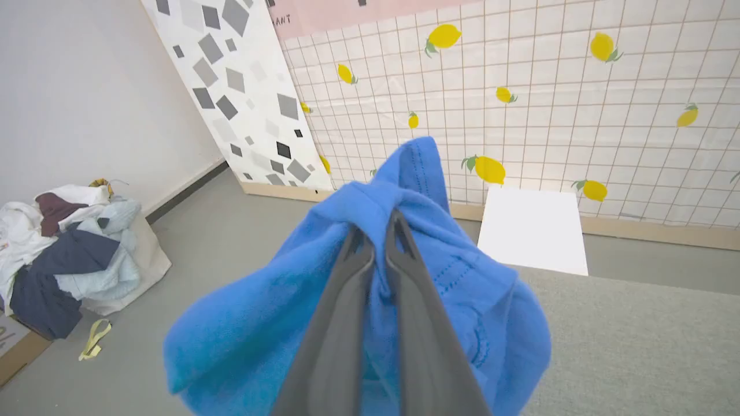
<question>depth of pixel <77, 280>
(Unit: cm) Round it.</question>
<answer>80 cm.</answer>
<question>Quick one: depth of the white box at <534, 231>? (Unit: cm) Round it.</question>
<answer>67 cm from the camera.</answer>
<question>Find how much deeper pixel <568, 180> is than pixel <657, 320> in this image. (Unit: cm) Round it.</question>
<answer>Around 46 cm deeper.</answer>
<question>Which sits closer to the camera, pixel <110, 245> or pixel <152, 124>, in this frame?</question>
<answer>Pixel <110, 245> is the nearer one.</answer>
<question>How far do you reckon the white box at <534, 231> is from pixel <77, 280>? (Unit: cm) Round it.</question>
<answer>About 128 cm, straight-line.</answer>
